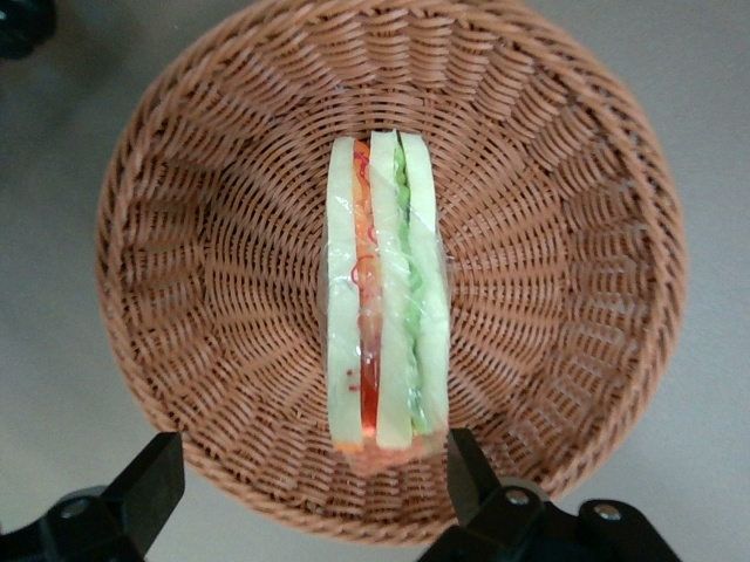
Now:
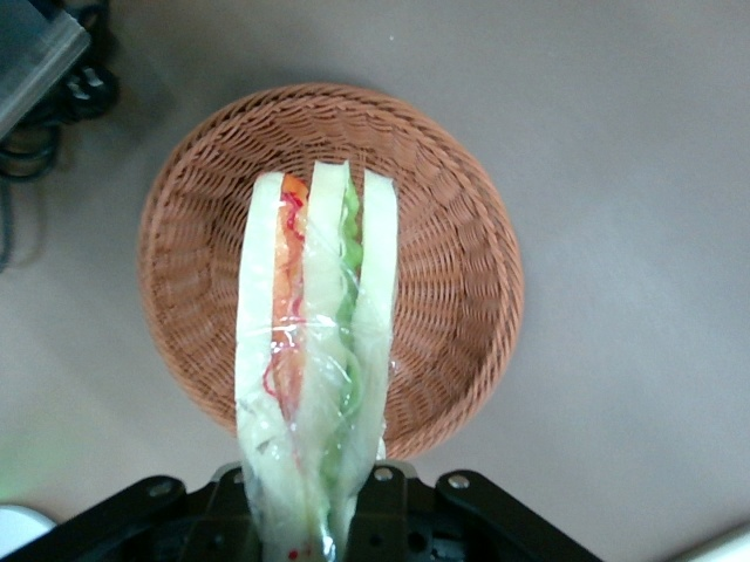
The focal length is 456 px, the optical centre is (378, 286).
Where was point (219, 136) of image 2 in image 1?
[221, 65]
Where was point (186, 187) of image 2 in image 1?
[168, 151]
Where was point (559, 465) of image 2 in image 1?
[679, 506]
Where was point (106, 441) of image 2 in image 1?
hidden
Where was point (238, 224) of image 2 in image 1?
[245, 206]
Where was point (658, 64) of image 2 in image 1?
out of view
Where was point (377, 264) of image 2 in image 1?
moved
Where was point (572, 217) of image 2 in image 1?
[715, 179]
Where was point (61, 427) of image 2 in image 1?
out of view
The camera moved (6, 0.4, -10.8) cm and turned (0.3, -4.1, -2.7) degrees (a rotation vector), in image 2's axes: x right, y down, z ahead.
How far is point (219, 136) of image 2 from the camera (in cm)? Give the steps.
Same point in image 1: (221, 65)
Lens distortion: small
With the camera's turn undone = (221, 65) rotated by (-0.3, 4.1, 2.7) degrees = (267, 66)
Parallax in y = 66 − 136 = -70 px
Pixels from centre = 66 − 286 = -220 px
Depth = (focal length × move down − pixels from centre × move ahead) ÷ parallax = (456 × 0.4 − (-220) × (-10.8)) ÷ (-70) = (182.4 − 2376) ÷ (-70) = -2193.6 ÷ (-70) = 31.3 cm
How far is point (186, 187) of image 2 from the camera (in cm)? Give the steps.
Same point in image 1: (168, 151)
Lens distortion: small
With the camera's turn undone = (168, 151) rotated by (-0.3, 4.1, 2.7) degrees = (213, 149)
Parallax in y = 149 − 187 = -38 px
Pixels from centre = 149 − 286 = -137 px
Depth = (focal length × move down − pixels from centre × move ahead) ÷ parallax = (456 × 0.4 − (-137) × (-10.8)) ÷ (-38) = (182.4 − 1479.6) ÷ (-38) = -1297.2 ÷ (-38) = 34.1 cm
